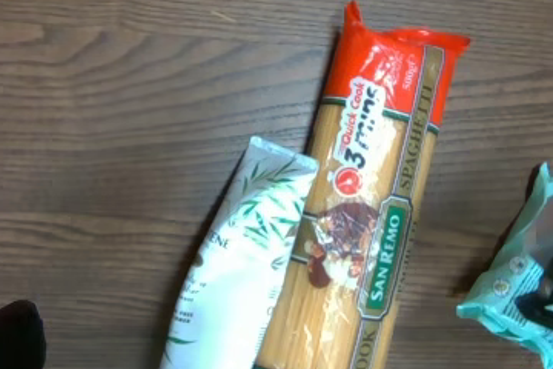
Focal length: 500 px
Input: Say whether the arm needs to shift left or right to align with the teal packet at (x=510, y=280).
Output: From what I can see, right.
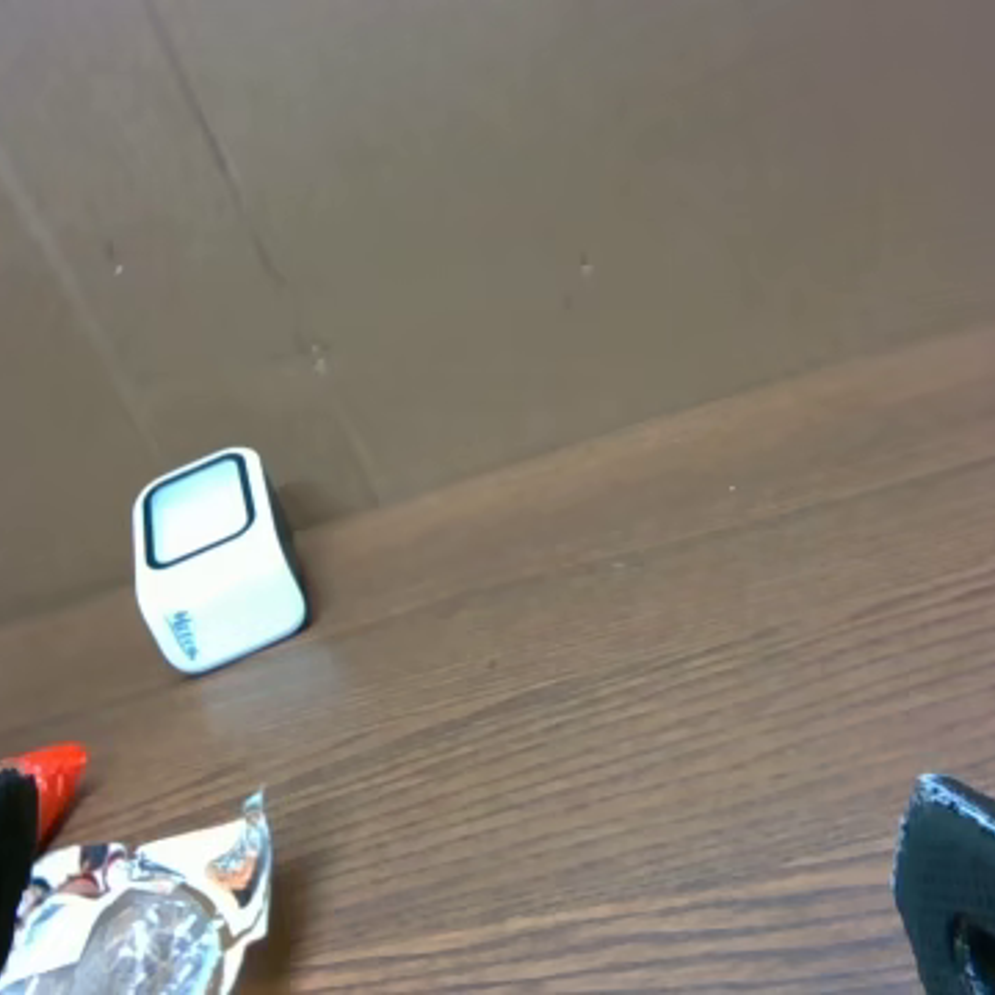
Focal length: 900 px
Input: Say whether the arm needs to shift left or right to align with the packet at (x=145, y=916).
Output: From what I can see, left.
